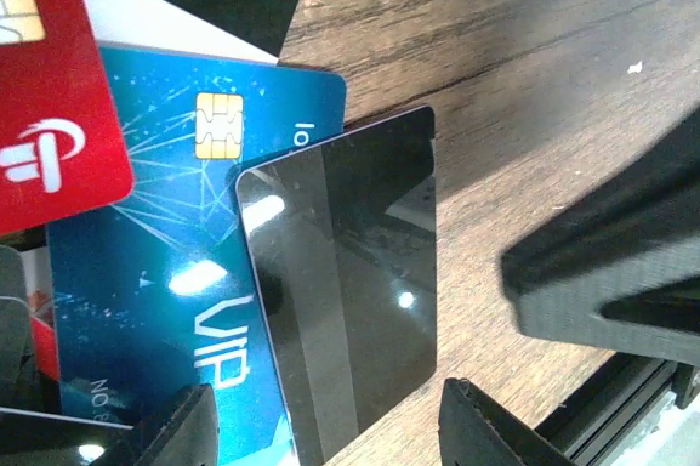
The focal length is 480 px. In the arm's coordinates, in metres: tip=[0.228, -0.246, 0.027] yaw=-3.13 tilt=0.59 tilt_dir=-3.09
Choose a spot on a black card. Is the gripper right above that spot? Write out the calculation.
Black card: at (346, 307)
Going straight down, the gripper lands at: (287, 366)
Offset right in the image ≈ 0.017 m
Offset up in the image ≈ 0.009 m
Image right, in the arm's axes = (cos(yaw), sin(yaw)) = (cos(-3.13), sin(-3.13)) = (-1.000, -0.012)
Image up, in the arm's axes = (-sin(yaw), cos(yaw)) = (0.012, -1.000)
Move = offset right * image right + offset up * image up = 0.017 * (-1.000, -0.012) + 0.009 * (0.012, -1.000) = (-0.017, -0.009) m
New position = tip + move = (0.228, -0.246) + (-0.017, -0.009) = (0.211, -0.255) m
Length of the move = sqrt((-0.017)^2 + (-0.009)^2) = 0.019 m
Lined up (within 0.02 m)? 0.019 < 0.02, so yes
